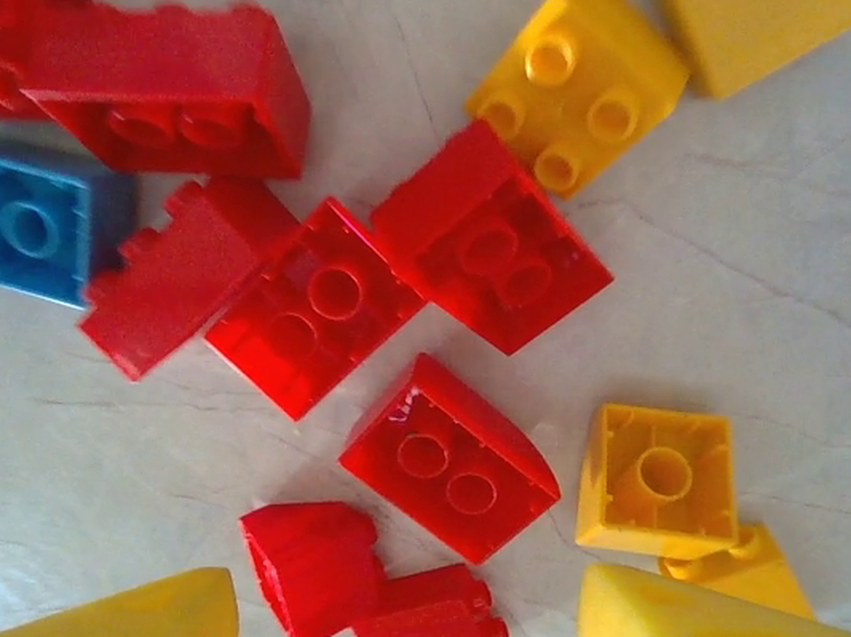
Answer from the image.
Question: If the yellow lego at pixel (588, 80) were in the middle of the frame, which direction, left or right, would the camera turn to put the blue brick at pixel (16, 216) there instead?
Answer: left

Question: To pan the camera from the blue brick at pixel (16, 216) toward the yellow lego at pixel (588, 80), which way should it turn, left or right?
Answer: right

